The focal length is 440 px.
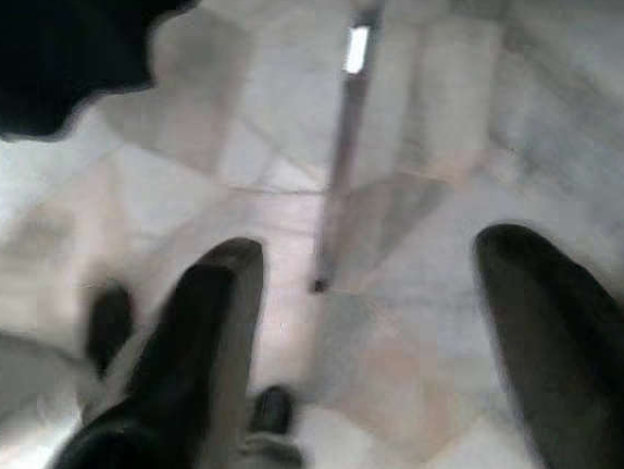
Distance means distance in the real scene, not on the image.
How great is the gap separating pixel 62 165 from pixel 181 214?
0.204m

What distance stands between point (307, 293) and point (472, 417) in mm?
303

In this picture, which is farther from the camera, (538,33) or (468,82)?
(538,33)

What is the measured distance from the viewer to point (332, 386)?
649 millimetres

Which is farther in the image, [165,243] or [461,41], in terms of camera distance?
[461,41]

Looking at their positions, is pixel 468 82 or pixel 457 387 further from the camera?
pixel 468 82

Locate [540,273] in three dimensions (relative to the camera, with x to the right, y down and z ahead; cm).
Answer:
(3.9, 0.7, 7.4)

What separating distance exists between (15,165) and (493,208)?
748 mm

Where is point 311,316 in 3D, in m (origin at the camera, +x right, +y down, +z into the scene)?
(-0.001, 0.122, 0.660)

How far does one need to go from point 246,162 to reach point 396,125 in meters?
0.245

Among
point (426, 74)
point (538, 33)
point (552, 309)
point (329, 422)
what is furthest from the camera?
point (538, 33)

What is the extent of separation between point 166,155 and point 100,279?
0.214 meters

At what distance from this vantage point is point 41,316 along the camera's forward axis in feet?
2.181

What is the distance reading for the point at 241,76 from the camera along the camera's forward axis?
71.7 centimetres

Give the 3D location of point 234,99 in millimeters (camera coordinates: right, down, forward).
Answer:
(-125, -216, 707)

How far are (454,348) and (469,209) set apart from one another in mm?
212

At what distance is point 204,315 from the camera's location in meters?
0.065

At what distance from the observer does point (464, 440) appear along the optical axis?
0.640 m

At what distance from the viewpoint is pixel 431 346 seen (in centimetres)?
65.5

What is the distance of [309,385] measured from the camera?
0.649 metres

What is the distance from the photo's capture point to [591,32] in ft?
2.758

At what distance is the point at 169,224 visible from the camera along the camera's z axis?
67.7 cm

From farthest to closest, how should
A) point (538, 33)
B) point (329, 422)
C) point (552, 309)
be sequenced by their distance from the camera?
point (538, 33)
point (329, 422)
point (552, 309)
